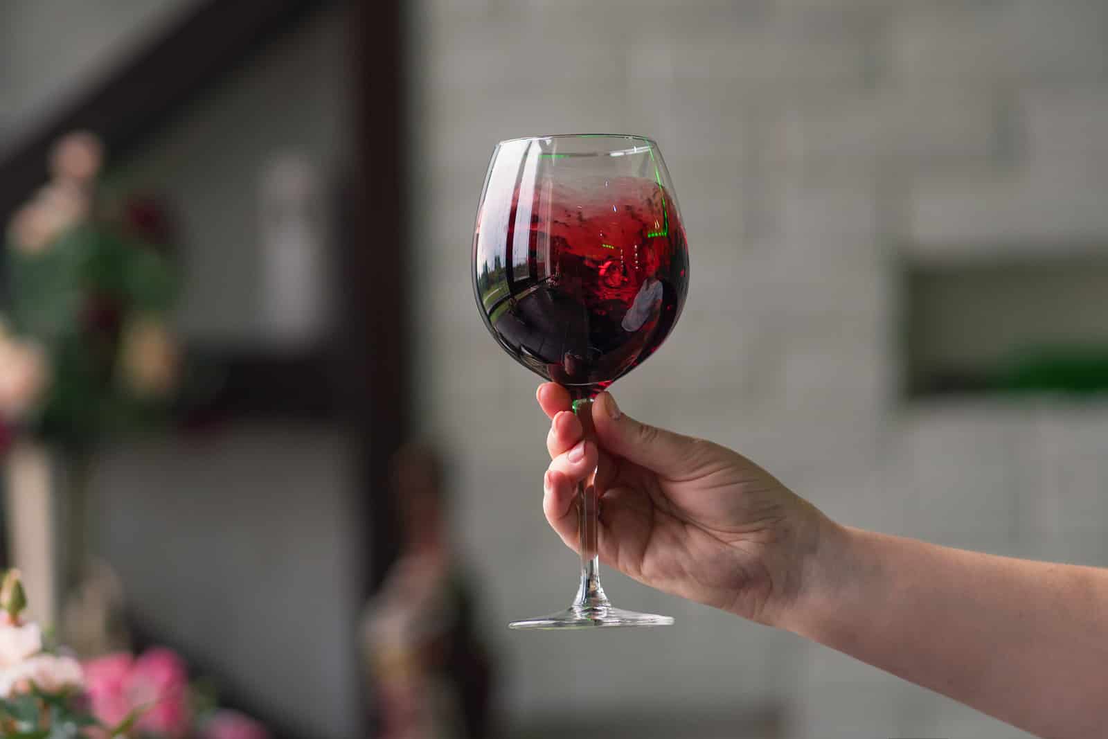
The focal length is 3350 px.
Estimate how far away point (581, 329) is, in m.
1.410
